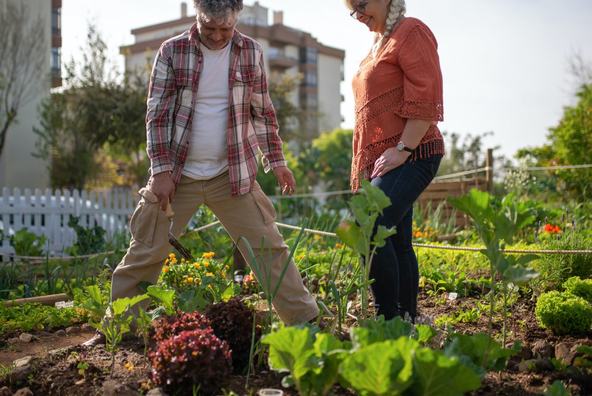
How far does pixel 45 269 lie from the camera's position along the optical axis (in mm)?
3418

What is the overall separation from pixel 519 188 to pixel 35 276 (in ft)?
18.3

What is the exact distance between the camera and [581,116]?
27.5ft

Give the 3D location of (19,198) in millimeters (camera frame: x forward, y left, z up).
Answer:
(7867, 4233, -2)

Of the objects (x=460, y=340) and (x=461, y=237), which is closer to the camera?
(x=460, y=340)

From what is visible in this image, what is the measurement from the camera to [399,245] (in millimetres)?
2196

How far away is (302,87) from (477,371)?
41.7 m

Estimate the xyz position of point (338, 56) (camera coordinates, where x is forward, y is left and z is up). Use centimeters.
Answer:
(4473, -371, 1230)

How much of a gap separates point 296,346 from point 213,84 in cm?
143

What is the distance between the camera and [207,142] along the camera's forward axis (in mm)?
2329

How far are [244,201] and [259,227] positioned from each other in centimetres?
14

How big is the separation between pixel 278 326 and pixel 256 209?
2.85 ft

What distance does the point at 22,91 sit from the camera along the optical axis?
63.0 feet

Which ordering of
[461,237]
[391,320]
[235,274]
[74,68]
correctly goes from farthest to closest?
[74,68], [461,237], [235,274], [391,320]

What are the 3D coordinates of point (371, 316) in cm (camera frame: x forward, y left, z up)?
(242, -35, -55)

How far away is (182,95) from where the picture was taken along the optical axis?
7.55 feet

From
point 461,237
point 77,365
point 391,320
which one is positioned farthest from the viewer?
point 461,237

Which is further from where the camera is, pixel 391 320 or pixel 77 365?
pixel 77 365

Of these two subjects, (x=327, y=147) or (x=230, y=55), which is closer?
(x=230, y=55)

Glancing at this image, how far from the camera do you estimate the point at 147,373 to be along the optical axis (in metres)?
1.76

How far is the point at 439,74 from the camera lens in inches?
79.1

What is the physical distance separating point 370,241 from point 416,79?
668mm

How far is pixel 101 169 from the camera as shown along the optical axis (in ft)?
70.7
